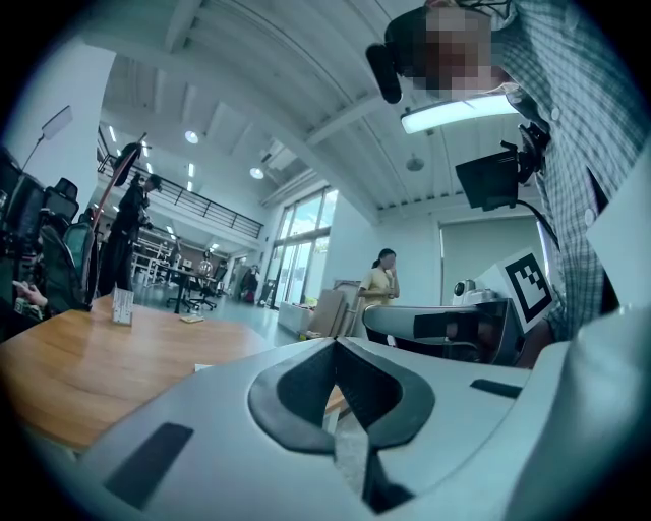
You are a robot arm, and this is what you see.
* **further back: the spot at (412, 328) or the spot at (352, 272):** The spot at (352, 272)
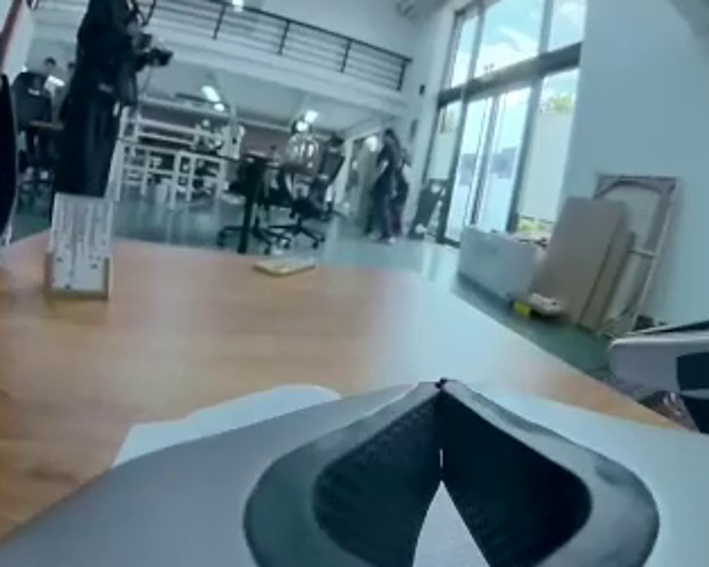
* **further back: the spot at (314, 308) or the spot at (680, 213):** The spot at (680, 213)
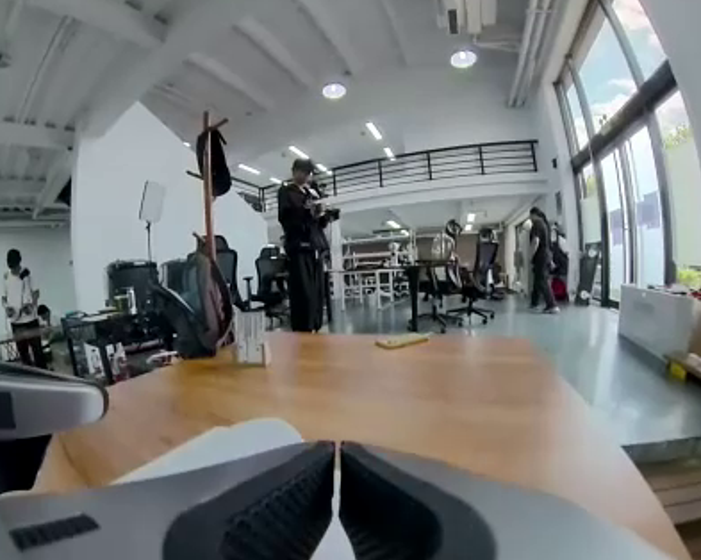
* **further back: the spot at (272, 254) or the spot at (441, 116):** The spot at (441, 116)
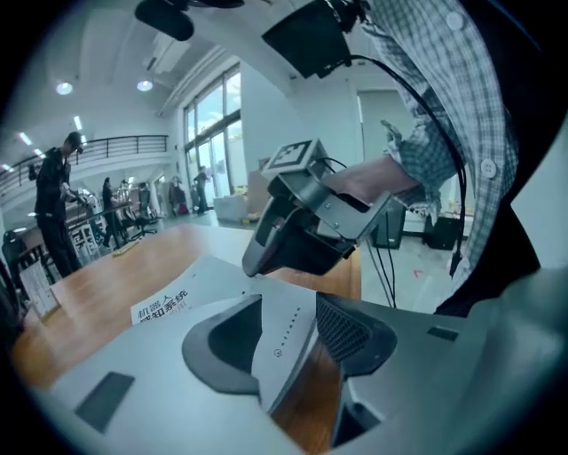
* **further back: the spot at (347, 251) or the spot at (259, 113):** The spot at (259, 113)
